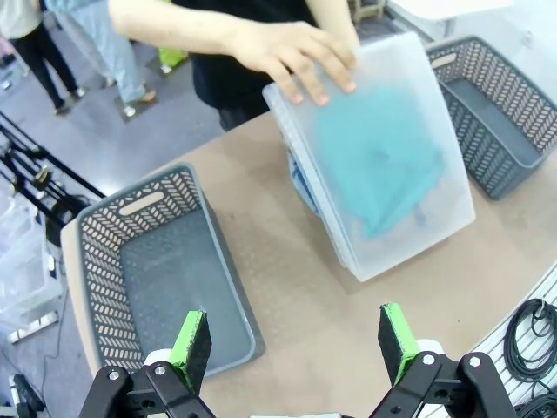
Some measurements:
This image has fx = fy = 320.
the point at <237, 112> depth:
0.783 meters.
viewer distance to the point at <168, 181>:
0.475 meters.
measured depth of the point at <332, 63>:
0.305 meters.
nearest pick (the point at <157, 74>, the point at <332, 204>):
The point at <332, 204>.
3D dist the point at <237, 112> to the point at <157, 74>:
1.846 meters.
